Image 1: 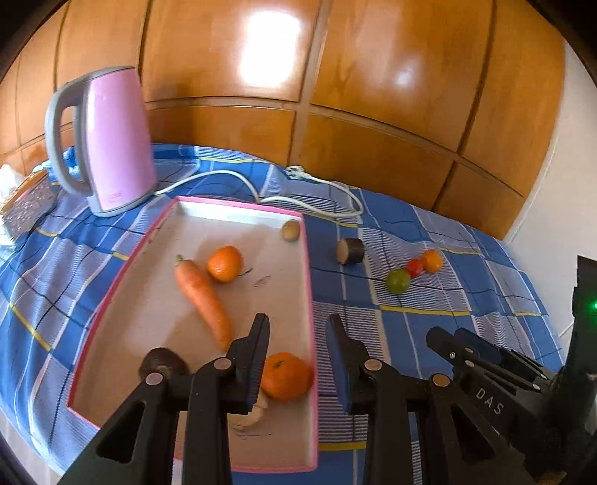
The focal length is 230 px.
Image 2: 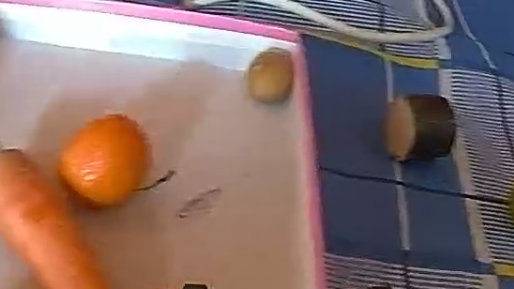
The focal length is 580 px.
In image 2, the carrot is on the left.
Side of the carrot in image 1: left.
